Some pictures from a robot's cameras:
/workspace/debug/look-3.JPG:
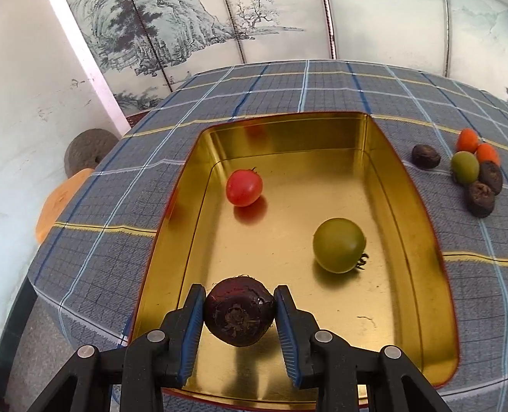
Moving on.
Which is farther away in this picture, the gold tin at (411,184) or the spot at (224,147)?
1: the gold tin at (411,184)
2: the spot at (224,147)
2
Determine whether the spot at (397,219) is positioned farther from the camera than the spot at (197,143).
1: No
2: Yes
1
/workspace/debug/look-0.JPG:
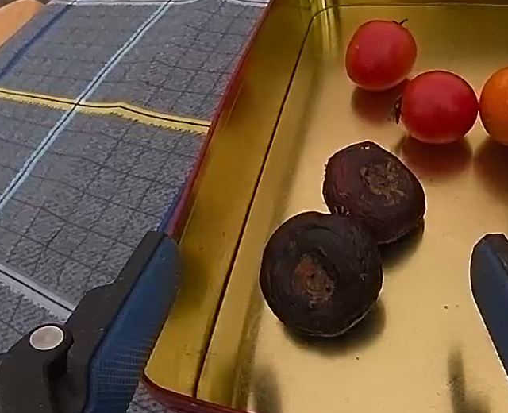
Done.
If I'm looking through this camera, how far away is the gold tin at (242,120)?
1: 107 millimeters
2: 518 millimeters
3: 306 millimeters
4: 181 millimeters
4
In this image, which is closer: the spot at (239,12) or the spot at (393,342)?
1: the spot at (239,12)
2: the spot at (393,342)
2
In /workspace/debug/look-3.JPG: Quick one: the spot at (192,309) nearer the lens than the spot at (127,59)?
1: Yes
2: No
1
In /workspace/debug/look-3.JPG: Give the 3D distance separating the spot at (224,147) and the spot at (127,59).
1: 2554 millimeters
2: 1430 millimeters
2
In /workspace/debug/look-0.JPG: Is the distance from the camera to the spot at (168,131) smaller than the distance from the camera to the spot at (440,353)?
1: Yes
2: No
2
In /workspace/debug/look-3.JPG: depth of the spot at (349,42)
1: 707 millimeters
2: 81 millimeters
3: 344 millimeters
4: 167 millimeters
1
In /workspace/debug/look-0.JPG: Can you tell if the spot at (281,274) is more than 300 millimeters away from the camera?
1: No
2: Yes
1
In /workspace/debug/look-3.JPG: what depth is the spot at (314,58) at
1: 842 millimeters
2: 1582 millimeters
1
